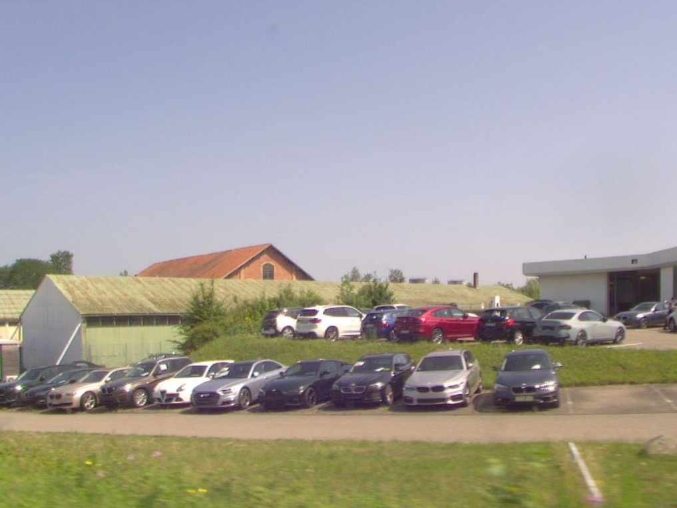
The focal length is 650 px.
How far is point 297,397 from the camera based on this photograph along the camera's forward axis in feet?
67.1

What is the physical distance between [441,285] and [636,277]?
74.3ft

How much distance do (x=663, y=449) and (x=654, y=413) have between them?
616 centimetres

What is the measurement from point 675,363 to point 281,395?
42.1 feet

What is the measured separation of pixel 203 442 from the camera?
1474 cm

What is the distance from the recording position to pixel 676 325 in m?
33.6

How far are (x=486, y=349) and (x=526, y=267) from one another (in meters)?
42.2

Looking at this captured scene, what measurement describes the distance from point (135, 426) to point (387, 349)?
1136 centimetres

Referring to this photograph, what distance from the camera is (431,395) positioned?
18391 mm

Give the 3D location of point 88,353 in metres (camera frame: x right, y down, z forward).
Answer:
(-17.48, 6.68, 44.95)

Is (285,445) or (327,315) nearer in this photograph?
(285,445)

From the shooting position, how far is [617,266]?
57699mm

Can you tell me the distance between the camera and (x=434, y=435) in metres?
14.3

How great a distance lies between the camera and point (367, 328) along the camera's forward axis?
95.6 ft

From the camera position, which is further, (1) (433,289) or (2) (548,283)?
(1) (433,289)

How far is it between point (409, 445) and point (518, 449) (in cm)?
211

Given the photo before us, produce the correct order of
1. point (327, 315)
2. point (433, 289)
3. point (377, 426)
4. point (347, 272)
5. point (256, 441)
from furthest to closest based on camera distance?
point (433, 289) > point (347, 272) > point (327, 315) > point (377, 426) > point (256, 441)

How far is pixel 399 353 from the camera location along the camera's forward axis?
85.7 ft

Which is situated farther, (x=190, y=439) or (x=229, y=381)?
(x=229, y=381)

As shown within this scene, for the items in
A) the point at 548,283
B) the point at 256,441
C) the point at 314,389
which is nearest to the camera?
the point at 256,441

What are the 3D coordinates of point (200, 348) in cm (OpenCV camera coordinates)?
(-702, 460, 3284)

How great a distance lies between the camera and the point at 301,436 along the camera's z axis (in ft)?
49.5

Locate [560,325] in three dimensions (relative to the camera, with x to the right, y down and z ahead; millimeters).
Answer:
(8291, 2594, 24409)
